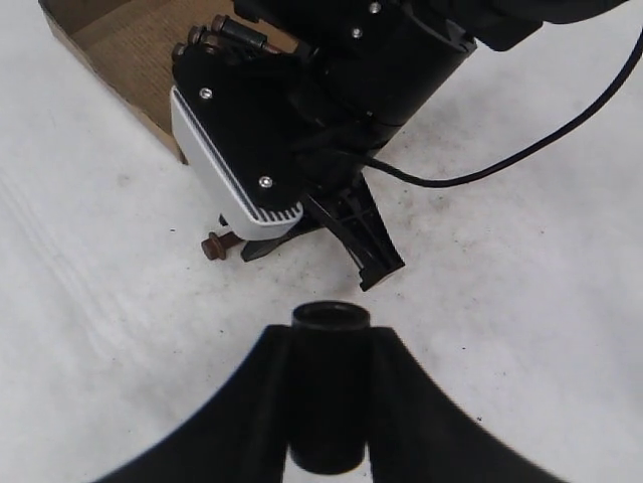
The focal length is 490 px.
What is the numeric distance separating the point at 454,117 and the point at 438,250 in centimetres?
12.5

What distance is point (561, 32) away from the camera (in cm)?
49.0

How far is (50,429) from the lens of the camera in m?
0.28

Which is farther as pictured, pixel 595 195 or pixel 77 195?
pixel 595 195

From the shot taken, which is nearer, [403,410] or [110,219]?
[403,410]

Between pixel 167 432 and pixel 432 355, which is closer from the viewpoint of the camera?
pixel 167 432

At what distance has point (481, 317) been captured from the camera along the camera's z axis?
0.35m

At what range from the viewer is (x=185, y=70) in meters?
0.19

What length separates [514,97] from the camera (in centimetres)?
44.5

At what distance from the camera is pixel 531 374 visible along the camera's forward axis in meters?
0.34

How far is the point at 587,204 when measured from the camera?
1.352 ft

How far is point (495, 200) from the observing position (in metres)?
0.40

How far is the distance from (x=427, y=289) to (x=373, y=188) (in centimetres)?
8.5

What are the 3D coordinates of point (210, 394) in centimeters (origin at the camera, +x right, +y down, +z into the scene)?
(-6.7, 10.4, 29.8)

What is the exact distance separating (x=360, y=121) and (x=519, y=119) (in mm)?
264

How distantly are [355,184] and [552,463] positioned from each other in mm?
223

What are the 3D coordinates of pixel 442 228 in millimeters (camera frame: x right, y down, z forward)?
(91, 7, 376)

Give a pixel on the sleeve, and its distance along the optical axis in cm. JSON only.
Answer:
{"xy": [331, 392], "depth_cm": 10.4}

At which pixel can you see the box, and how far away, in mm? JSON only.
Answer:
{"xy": [117, 60], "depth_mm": 378}
